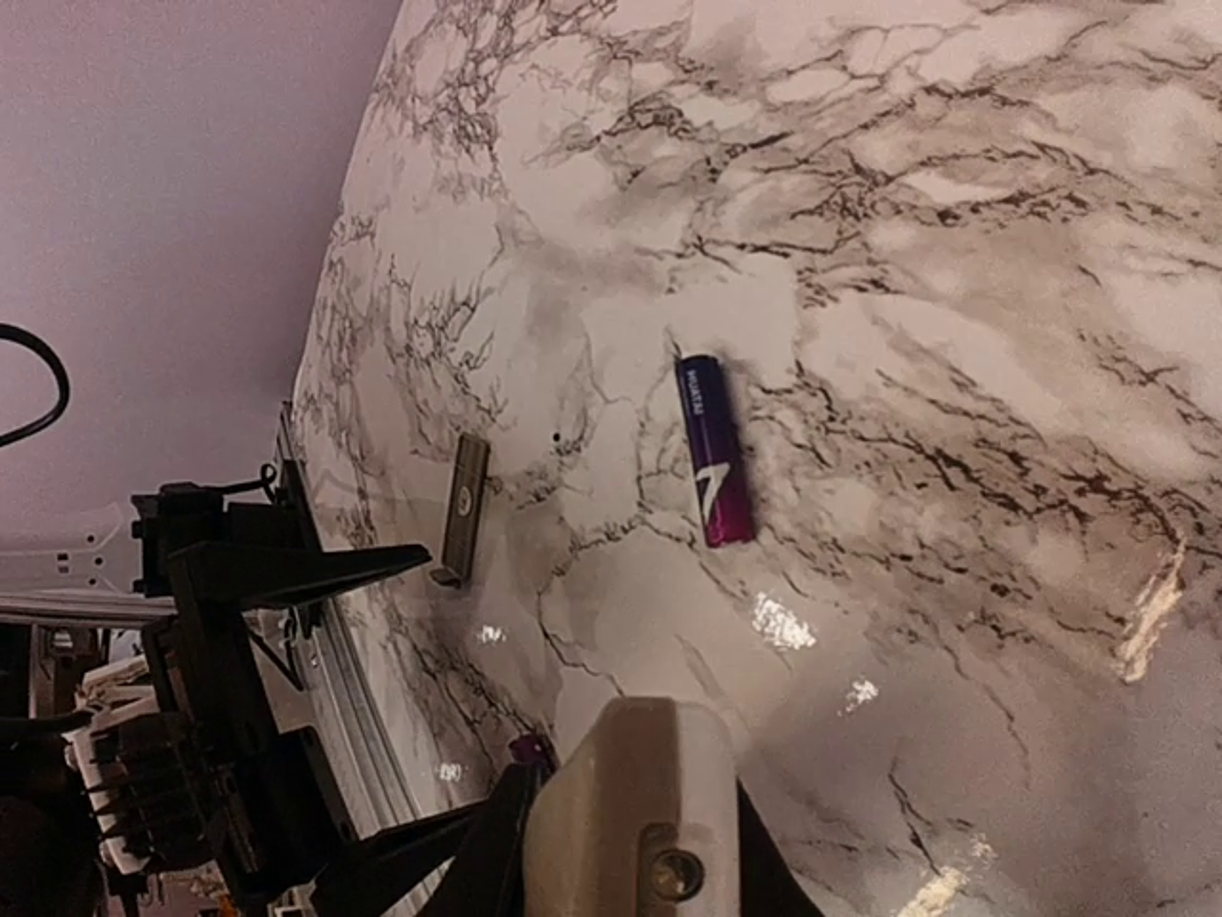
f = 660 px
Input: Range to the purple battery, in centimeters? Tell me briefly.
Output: It's 13.7 cm away.
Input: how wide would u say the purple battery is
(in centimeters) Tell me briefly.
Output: The purple battery: about 1.1 cm.
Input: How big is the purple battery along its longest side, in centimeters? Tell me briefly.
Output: close to 4.2 cm
